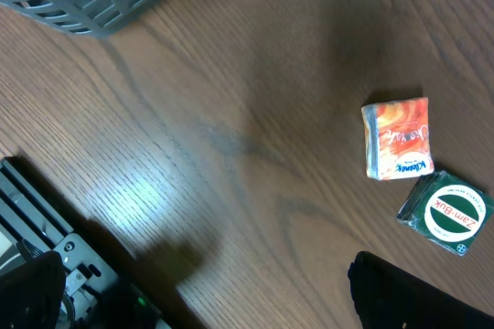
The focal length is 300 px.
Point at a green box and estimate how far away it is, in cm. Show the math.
Location: (446, 209)
Endpoints: (429, 239), (464, 182)
Span in pixels = sqrt((464 - 429)^2 + (239 - 182)^2) = 67 px
Physical span: about 6.3 cm
Distance = focal length * physical span / span in pixels = 300 * 6.3 / 67 = 28.2 cm
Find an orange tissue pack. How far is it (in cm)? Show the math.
Location: (396, 119)
Endpoints: (394, 102), (400, 177)
Span in pixels = sqrt((400 - 394)^2 + (177 - 102)^2) = 75 px
Physical span: about 7.1 cm
Distance = focal length * physical span / span in pixels = 300 * 7.1 / 75 = 28.4 cm
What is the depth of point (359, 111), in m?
0.303
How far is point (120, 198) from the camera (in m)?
0.320
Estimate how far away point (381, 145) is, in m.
0.275
